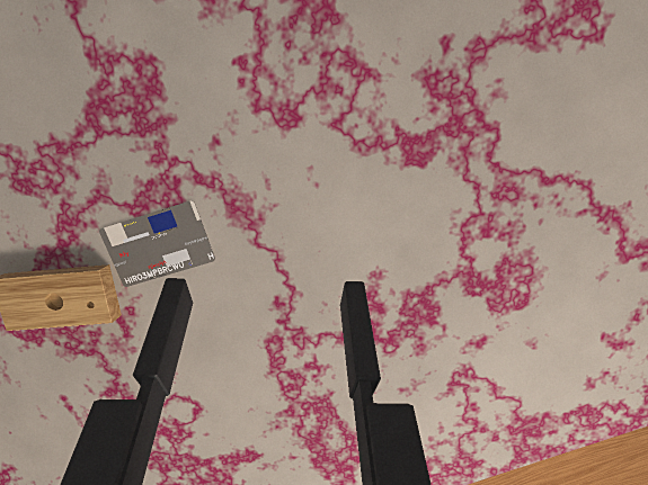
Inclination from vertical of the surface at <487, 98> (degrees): 90°
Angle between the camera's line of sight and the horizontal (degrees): 76°
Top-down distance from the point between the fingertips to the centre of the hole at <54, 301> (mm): 203 millimetres
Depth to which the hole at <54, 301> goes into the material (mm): 6 millimetres
